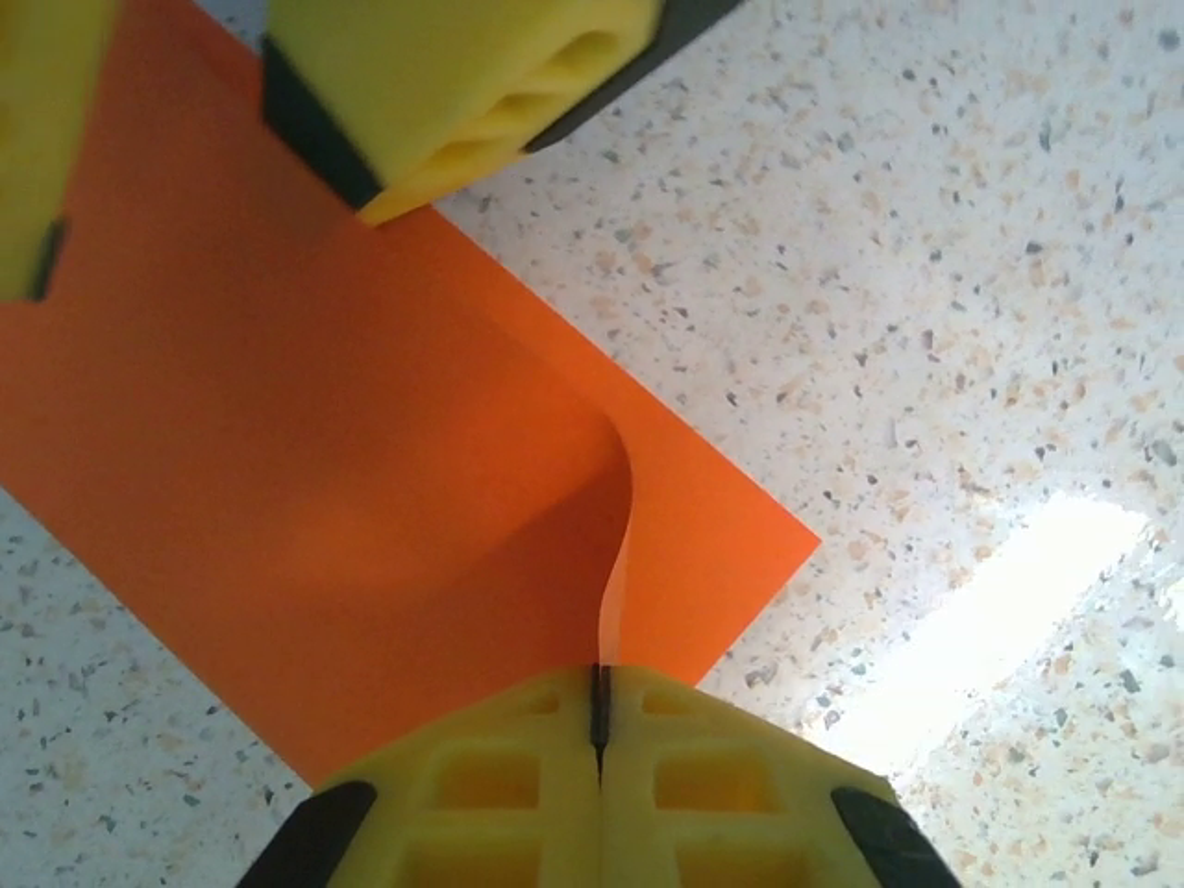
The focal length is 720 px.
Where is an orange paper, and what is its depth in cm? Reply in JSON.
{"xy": [356, 472], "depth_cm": 13.3}
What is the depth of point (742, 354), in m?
0.135
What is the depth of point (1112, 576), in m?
0.129
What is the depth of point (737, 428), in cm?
13.5
